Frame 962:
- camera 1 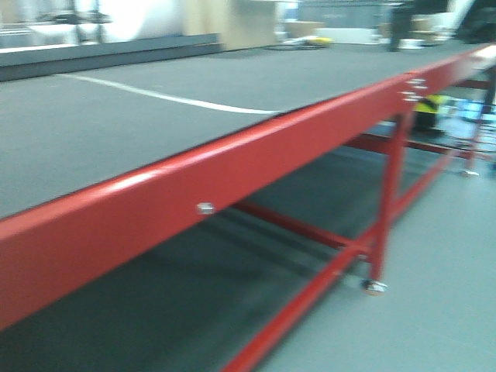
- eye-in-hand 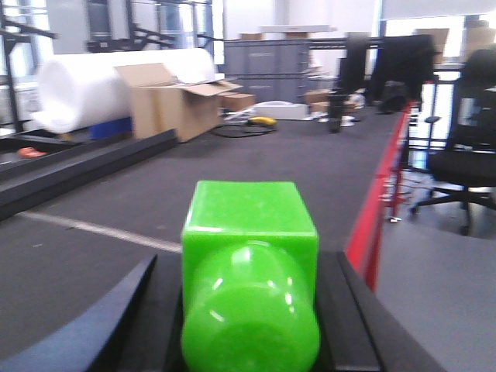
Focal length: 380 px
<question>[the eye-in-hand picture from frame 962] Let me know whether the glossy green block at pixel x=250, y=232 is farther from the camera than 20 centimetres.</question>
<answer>No.</answer>
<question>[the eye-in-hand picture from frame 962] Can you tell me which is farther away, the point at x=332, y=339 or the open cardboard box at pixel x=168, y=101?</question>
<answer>The open cardboard box at pixel x=168, y=101.</answer>
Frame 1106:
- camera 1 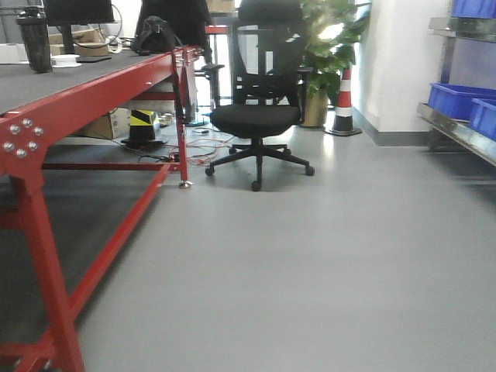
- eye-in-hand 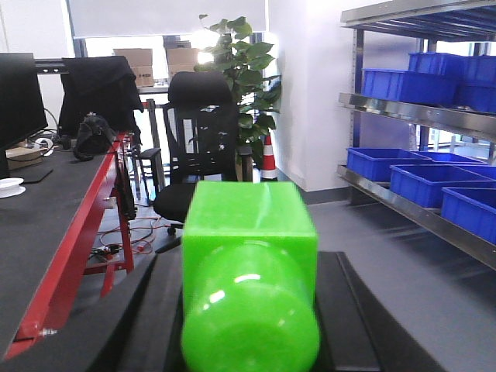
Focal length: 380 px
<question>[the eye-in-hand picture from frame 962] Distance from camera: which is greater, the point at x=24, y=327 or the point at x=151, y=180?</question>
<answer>The point at x=151, y=180.</answer>
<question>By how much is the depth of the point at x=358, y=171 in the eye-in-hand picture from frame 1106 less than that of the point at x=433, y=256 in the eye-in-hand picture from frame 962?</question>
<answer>64.0 centimetres.</answer>
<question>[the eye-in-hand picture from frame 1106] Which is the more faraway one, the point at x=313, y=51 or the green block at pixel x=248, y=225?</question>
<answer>The point at x=313, y=51.</answer>
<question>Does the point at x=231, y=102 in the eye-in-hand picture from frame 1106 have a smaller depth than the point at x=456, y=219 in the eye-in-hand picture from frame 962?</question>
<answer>Yes.</answer>
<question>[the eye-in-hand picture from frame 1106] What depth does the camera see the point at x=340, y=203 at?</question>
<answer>286.0 centimetres.</answer>
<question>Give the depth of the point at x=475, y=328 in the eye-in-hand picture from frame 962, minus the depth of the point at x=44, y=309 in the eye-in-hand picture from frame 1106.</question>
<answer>167.1 centimetres.</answer>
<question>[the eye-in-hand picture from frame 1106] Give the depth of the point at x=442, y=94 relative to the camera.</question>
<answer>208.1 centimetres.</answer>
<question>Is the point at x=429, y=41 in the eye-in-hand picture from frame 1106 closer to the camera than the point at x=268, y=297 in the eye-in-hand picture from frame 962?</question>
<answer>No.</answer>
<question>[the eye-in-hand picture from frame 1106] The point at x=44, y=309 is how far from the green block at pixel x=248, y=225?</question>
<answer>72.3 centimetres.</answer>
